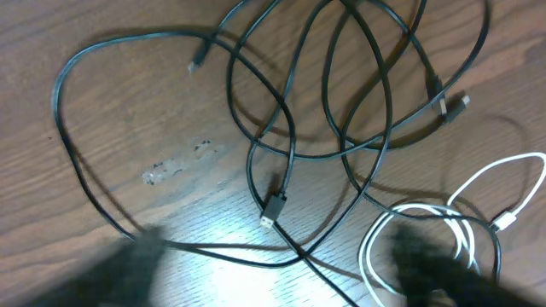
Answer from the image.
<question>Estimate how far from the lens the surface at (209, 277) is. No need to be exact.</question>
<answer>Looks like 28 cm.</answer>
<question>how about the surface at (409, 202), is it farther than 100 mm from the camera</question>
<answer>yes</answer>
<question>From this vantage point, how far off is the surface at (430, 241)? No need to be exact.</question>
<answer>Approximately 28 cm.</answer>
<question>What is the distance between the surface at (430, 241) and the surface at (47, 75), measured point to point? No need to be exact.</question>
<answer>Best guess: 39 cm.</answer>
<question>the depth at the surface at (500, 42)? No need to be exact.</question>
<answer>Depth: 25 cm.</answer>
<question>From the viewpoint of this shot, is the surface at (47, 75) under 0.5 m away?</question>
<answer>yes</answer>
